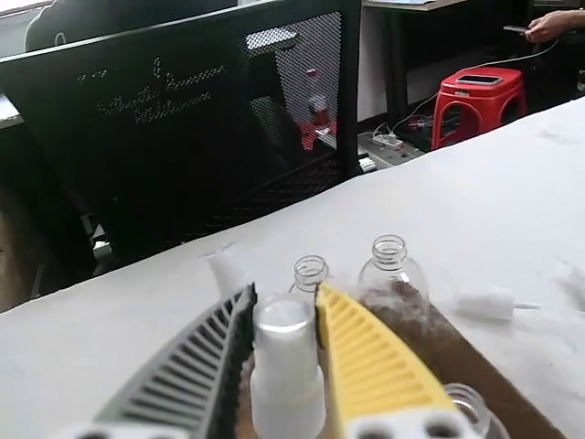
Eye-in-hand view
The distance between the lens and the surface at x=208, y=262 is 45.2 cm.
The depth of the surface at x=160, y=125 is 57.4 cm.
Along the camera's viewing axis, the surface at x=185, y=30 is 51.3 cm out.
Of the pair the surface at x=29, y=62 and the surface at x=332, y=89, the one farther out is the surface at x=332, y=89.
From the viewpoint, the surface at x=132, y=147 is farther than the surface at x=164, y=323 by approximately 18.5 cm.
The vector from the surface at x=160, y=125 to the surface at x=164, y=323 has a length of 29.5 cm.
